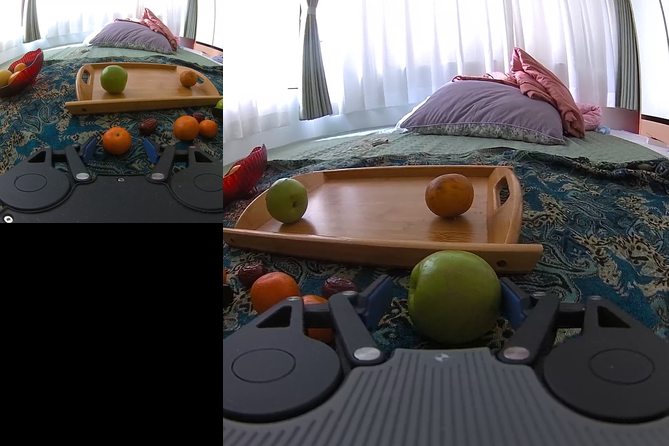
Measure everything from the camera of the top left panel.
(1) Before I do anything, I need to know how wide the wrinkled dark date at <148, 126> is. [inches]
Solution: The span of the wrinkled dark date at <148, 126> from edge to edge is 1.2 inches.
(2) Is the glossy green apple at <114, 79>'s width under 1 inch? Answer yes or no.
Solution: no
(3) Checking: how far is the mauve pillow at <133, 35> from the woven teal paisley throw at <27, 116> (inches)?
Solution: The distance from the mauve pillow at <133, 35> to the woven teal paisley throw at <27, 116> is 36.5 inches.
